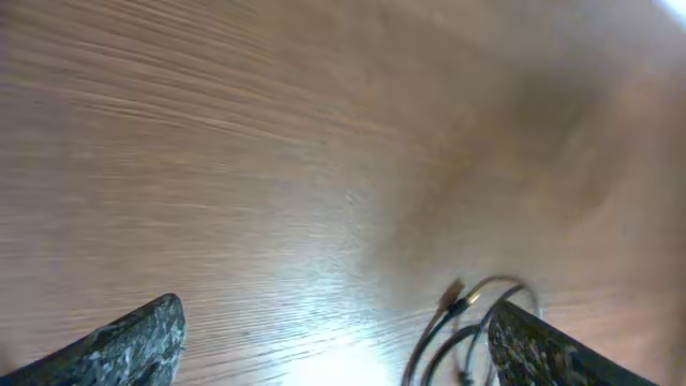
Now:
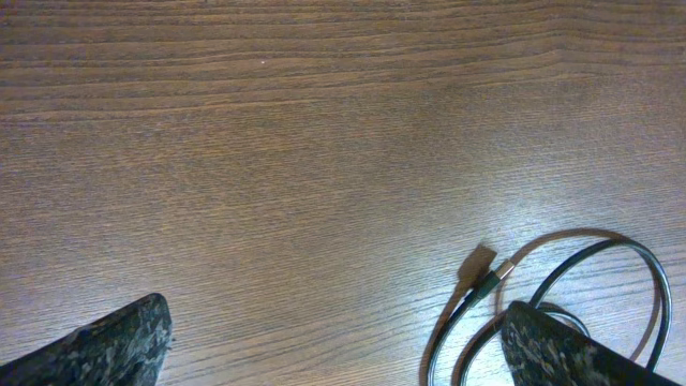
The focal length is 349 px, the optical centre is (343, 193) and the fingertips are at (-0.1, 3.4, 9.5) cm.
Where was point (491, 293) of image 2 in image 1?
[456, 315]
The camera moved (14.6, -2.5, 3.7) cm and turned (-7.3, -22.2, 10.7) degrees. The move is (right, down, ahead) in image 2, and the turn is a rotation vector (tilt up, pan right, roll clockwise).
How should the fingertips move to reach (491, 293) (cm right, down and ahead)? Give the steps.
Same point in image 1: (456, 315)
Lens distortion: small
Without the rotation = (456, 315) rotated by (7.3, 22.2, -10.7) degrees = (652, 249)
Parallax in x = 652 - 491 = 161 px
Pixels from centre = 652 - 343 = 309 px
Depth = (focal length * move right - pixels from centre * move ahead) / parallax = (349 * 14.6 - 309 * 3.7) / 161 = (5095.4 - 1143.3) / 161 = 3952.1 / 161 = 24.5 cm
Right of the camera = (x - centre x) * depth / focal length = (491 - 343) * 24.5 / 349 = 10.4 cm
Down from the camera = (y - centre y) * depth / focal length = (293 - 193) * 24.5 / 349 = 7.0 cm
Offset = (right, down, depth) - fingertips = (10.4, 7.0, 24.5) - (-0.1, 3.4, 9.5) = (10.5, 3.6, 15.0) cm
Between the fingers? no
